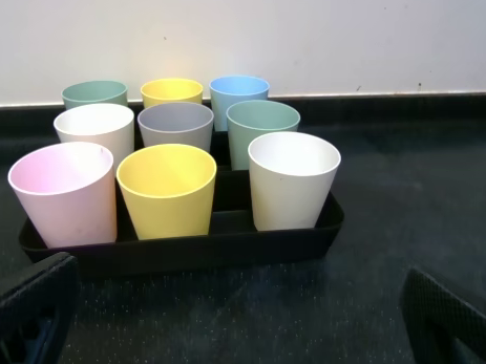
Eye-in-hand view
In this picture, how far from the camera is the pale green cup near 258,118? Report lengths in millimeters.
399
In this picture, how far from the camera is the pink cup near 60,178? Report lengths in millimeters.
295
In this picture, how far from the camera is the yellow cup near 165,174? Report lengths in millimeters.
308
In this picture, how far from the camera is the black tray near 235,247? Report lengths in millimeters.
282
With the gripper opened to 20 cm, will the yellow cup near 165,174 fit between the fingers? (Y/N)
Y
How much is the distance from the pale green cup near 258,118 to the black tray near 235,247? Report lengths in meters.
0.175
